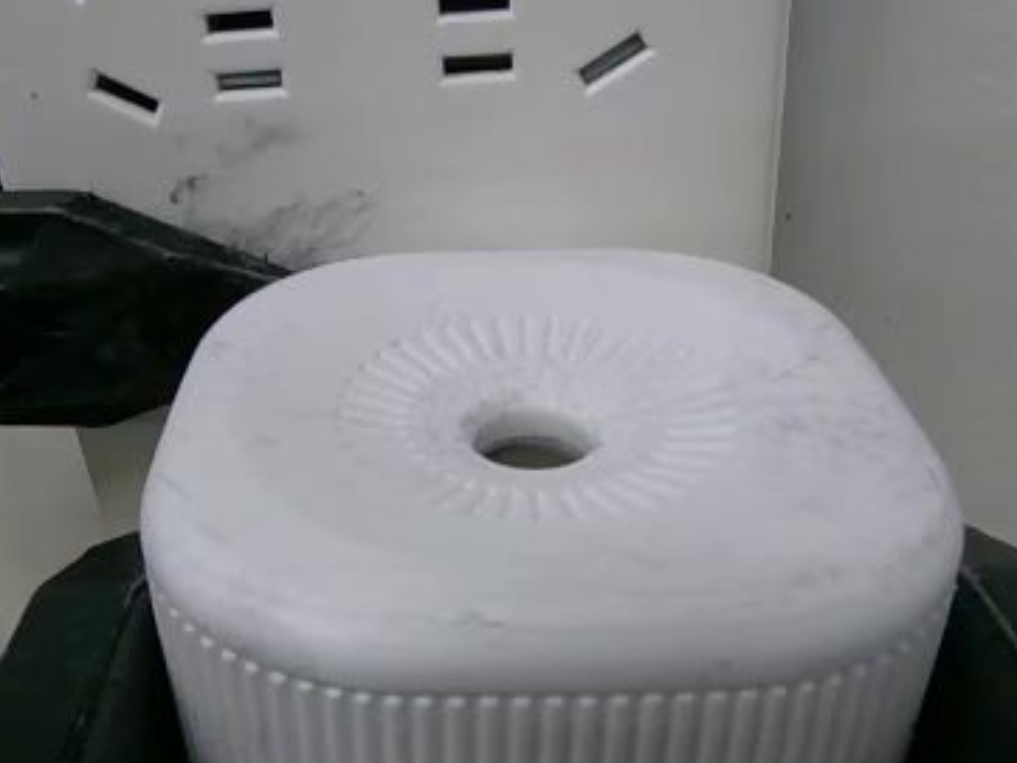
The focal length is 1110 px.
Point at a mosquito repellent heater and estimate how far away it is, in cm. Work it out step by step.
Location: (545, 572)
Opposite edges: (170, 677), (928, 677)
Size in the image = 928 - 170 = 758 px
Actual size ~ 4.9 cm
Distance = focal length * actual size / size in the image = 1110 * 4.9 / 758 = 7.2 cm
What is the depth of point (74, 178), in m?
0.124
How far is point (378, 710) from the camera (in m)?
0.064
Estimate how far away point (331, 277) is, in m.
0.099
